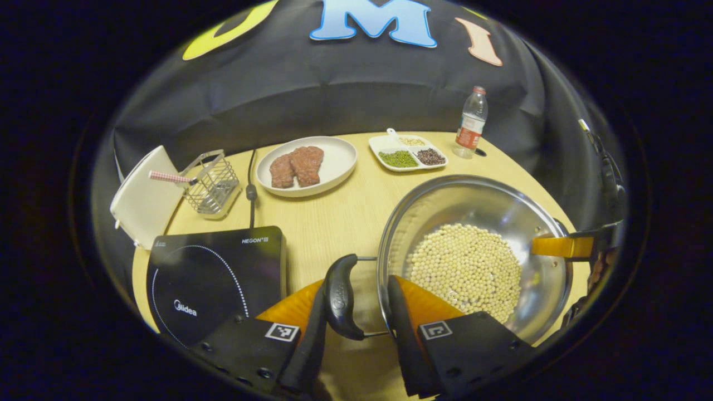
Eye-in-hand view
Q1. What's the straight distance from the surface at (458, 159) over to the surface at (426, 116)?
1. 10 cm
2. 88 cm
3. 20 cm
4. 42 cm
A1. 3

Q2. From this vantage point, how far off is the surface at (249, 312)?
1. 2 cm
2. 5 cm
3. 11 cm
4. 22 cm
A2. 3

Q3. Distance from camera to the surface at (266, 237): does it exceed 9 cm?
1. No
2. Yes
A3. 2

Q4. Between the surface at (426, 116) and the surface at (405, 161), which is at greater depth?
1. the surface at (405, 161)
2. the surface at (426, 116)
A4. 2

